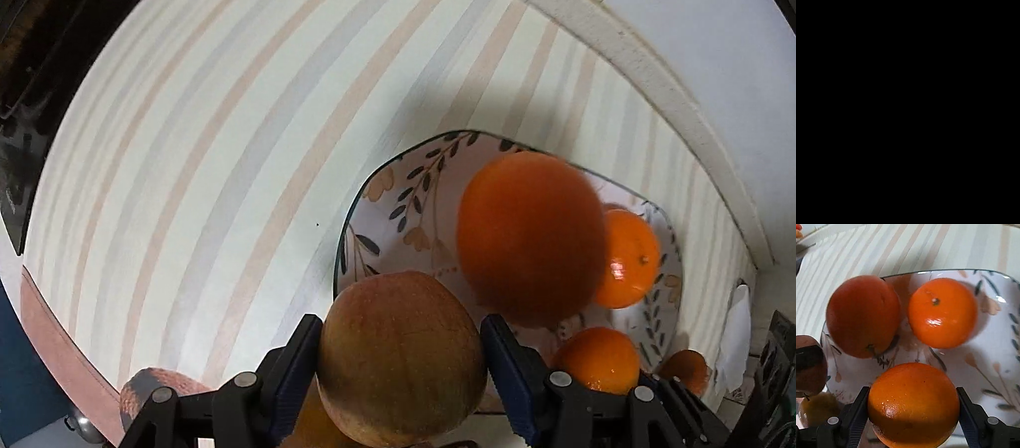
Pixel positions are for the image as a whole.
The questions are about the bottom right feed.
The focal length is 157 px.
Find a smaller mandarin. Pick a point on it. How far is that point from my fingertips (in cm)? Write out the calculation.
Where the fingertips would meet: at (913, 392), depth ≈ 12.9 cm
Smaller mandarin: at (942, 313), depth ≈ 11.1 cm
Ahead = object depth − fingertip depth = 11.1 − 12.9 = -1.8 cm
Right of the fingertips ≈ 2.1 cm
Down from the fingertips ≈ -6.3 cm
Straight-line distance = √(ahead² + right² + down²) = √((-1.8)² + 2.1² + (-6.3)²) = 6.9 cm
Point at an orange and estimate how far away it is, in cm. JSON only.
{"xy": [913, 406], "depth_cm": 8.2}
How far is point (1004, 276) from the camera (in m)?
0.120
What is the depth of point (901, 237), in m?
0.212
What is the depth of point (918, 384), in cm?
8.7
